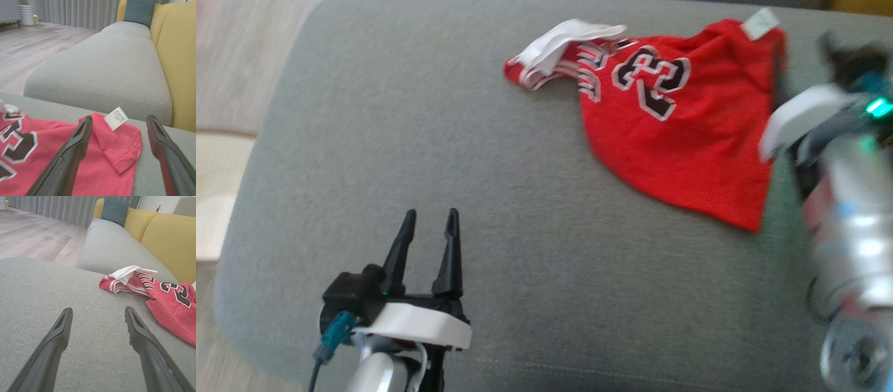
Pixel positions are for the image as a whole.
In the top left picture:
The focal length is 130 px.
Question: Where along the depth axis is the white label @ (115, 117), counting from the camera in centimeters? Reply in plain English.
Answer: 21.4 cm from the camera.

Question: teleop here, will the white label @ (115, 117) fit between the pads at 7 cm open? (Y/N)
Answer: Y.

